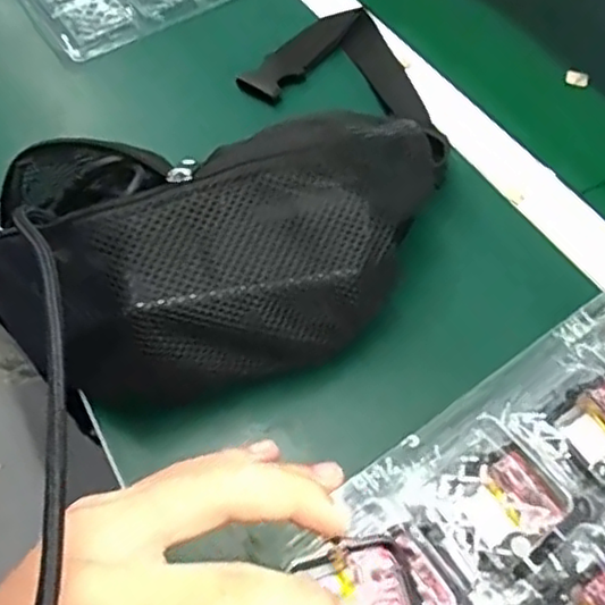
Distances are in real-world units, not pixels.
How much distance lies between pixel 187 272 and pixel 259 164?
6.8cm

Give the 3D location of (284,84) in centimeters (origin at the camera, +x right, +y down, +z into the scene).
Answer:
(-1.4, -16.9, 55.4)

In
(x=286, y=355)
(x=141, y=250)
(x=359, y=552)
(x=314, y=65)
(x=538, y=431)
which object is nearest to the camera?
(x=359, y=552)

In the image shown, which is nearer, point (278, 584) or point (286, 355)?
point (278, 584)

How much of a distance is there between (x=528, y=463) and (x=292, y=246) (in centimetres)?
15.9

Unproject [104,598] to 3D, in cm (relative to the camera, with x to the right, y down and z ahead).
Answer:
(-5.7, 8.4, 22.4)

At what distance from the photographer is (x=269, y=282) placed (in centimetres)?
38.5

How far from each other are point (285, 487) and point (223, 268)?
0.149m

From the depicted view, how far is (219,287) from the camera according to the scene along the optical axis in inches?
14.86

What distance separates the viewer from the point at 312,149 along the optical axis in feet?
1.293

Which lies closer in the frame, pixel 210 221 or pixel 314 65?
pixel 210 221

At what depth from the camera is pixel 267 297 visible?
0.386m

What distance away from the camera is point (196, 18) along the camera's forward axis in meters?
0.609

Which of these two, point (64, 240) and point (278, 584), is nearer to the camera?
point (278, 584)

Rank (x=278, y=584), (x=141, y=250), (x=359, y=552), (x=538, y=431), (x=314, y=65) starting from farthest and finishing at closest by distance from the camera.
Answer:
(x=314, y=65) → (x=141, y=250) → (x=538, y=431) → (x=359, y=552) → (x=278, y=584)

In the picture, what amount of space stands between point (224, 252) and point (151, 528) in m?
0.165

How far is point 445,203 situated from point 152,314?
0.221 m

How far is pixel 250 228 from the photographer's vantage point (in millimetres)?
382

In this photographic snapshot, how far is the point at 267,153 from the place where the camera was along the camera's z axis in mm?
387

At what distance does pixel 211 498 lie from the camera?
250 mm

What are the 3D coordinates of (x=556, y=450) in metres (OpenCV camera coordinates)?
(0.098, 0.056, 0.294)

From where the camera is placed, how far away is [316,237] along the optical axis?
0.392 m

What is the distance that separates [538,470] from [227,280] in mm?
171
